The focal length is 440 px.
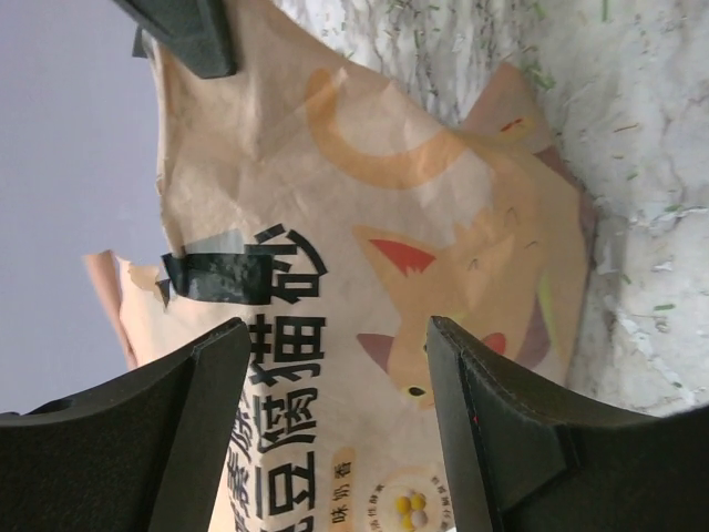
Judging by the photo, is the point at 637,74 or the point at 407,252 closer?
the point at 407,252

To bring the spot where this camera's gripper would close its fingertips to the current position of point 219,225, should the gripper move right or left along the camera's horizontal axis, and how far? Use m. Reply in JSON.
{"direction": "left", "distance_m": 0.040}

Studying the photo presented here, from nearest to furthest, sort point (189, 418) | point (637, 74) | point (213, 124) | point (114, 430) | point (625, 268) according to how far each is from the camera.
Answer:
1. point (114, 430)
2. point (189, 418)
3. point (213, 124)
4. point (637, 74)
5. point (625, 268)

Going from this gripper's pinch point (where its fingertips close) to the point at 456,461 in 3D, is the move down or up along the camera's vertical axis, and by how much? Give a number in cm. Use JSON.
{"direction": "down", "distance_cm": 2.9}

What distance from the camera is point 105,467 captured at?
0.207 ft

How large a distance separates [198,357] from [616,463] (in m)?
0.086

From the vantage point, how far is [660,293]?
20.8 centimetres

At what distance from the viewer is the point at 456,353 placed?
0.107m

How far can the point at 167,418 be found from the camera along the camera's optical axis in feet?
0.274

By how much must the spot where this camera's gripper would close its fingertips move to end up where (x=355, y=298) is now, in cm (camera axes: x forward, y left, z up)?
(1.0, -0.6, 0.9)

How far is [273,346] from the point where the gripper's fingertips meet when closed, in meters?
0.024

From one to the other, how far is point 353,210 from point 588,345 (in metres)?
0.167

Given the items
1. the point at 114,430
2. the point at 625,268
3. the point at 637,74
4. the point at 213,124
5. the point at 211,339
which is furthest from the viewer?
the point at 625,268

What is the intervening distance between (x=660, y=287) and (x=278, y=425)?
0.188m

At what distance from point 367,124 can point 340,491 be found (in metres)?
0.147

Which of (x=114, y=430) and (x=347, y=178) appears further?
(x=347, y=178)

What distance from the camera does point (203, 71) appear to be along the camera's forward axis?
0.135 meters

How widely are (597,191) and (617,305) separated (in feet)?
0.198

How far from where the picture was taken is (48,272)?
0.545 meters

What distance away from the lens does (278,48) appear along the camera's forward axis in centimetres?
14.5

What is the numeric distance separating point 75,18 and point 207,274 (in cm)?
55.7

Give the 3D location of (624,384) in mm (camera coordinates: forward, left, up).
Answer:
(230, -142, -60)

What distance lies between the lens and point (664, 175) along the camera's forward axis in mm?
198

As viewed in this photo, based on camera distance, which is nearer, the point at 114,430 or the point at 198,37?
the point at 114,430

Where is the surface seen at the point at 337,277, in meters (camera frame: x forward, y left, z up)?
(0.155, 0.008, -0.002)

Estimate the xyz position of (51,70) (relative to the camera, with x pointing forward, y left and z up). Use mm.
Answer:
(510, 365, 239)

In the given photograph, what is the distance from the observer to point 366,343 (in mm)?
164
